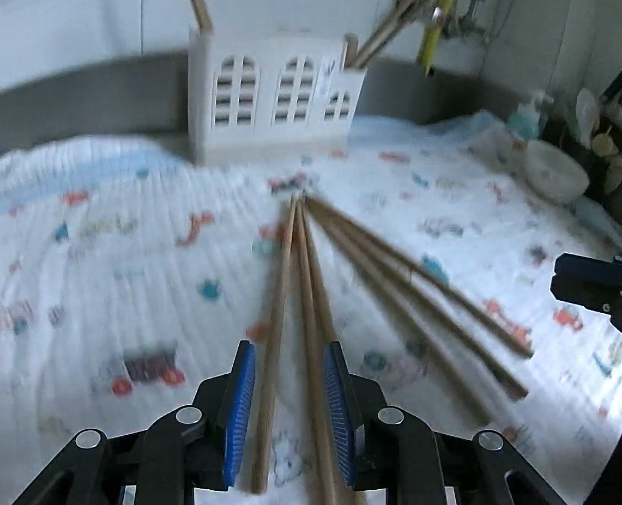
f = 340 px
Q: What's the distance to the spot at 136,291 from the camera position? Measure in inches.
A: It's 7.8 inches away.
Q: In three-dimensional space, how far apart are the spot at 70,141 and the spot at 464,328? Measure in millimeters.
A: Approximately 407 millimeters.
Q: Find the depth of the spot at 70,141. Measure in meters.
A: Its depth is about 0.279 meters.
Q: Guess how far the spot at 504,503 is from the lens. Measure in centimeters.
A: 4.3 centimeters or so.
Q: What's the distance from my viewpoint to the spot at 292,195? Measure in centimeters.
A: Roughly 30.7 centimeters from the viewpoint.
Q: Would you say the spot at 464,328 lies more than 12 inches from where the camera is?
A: No.
